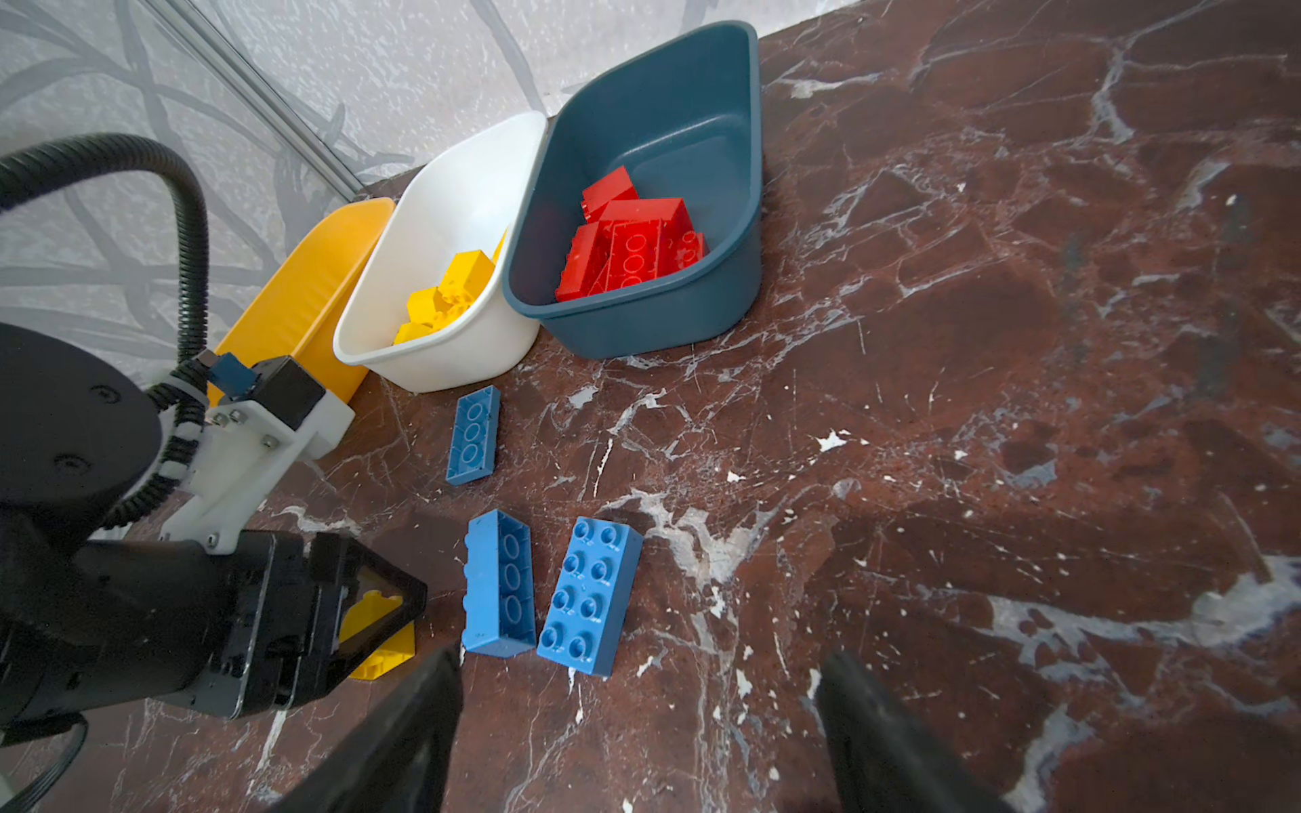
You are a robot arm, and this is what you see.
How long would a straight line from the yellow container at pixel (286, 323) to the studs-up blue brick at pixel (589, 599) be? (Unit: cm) about 48.5 centimeters
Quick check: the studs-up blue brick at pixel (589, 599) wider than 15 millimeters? yes
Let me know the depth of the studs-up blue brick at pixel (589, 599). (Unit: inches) about 8.4 inches
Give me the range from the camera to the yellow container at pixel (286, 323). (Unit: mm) about 496 millimeters
